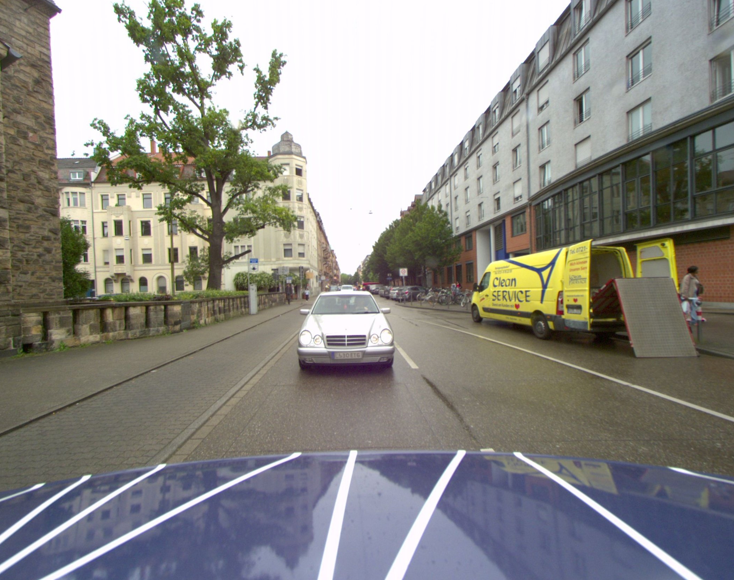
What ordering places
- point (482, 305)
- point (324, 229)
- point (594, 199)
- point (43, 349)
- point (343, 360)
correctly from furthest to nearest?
point (324, 229) → point (594, 199) → point (482, 305) → point (43, 349) → point (343, 360)

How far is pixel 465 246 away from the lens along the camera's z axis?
127 ft

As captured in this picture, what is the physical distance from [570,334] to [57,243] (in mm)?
15419

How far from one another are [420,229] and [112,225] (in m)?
38.5

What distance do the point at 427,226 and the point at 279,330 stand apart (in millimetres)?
26339

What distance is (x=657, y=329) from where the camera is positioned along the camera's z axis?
6.76m

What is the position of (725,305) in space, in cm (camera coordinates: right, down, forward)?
(1351, 58, 1265)

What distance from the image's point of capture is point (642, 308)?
688 centimetres

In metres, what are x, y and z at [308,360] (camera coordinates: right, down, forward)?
(-0.99, 1.17, 5.26)

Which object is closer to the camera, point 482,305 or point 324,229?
point 482,305

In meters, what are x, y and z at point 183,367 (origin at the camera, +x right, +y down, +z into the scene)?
(-3.98, 1.67, 6.74)

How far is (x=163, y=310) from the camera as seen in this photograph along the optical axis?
1009 centimetres

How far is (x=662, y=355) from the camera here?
6665mm

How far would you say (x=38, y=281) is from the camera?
31.2 ft

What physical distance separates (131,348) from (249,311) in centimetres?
968

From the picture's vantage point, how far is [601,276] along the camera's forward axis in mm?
9179

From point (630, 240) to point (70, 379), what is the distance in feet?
68.1

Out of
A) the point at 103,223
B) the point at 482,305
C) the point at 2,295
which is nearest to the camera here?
the point at 2,295

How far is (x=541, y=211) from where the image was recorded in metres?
23.0

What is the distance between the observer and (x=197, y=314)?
11.8 metres

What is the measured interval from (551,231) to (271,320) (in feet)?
61.5

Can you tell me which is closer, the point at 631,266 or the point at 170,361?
the point at 170,361

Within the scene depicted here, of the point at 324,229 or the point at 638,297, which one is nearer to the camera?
the point at 638,297
